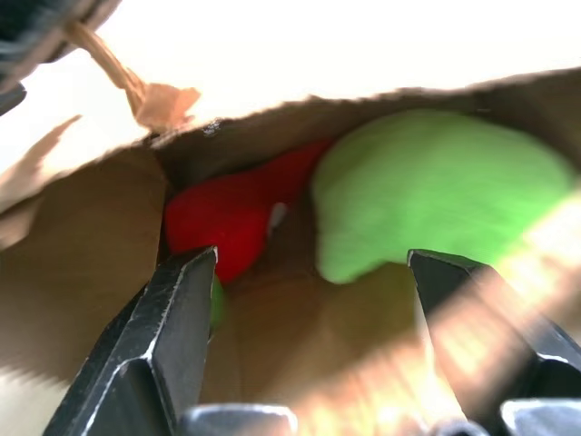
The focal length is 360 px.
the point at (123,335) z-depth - 2.4 inches.
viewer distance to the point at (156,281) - 2.9 inches.
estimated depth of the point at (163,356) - 2.4 inches.
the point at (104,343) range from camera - 2.4 inches.
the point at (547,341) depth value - 2.4 inches.
